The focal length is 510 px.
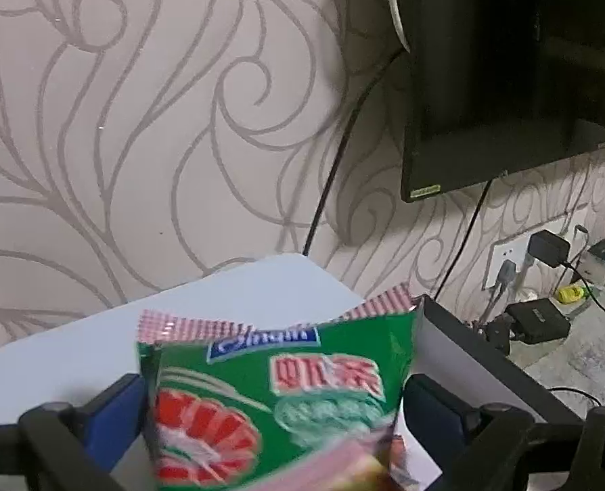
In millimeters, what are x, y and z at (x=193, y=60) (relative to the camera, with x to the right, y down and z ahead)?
(-96, -167, 423)

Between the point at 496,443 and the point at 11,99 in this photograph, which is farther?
the point at 11,99

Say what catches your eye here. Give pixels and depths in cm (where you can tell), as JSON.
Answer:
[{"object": "wall-mounted TV", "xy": [553, 13], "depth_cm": 52.8}, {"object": "small green shrimp-chip bag", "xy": [275, 419]}]

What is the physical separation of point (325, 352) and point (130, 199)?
358 mm

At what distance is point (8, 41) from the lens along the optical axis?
32.8 centimetres

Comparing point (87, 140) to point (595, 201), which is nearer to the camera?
point (87, 140)

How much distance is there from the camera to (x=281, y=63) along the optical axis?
1.544 feet

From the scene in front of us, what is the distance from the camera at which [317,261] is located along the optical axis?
0.601 meters

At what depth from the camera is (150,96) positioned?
416 millimetres

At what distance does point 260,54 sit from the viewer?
45.5 cm

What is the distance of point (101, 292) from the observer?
0.467m

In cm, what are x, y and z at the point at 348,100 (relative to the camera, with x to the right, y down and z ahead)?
(5.1, -15.7, 53.0)

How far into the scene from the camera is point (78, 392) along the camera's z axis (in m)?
0.270

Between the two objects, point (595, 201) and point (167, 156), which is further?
point (595, 201)

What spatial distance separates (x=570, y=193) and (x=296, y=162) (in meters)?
0.638

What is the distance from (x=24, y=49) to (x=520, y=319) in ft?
2.902

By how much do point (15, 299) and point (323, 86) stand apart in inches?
14.74

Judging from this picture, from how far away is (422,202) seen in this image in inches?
25.95
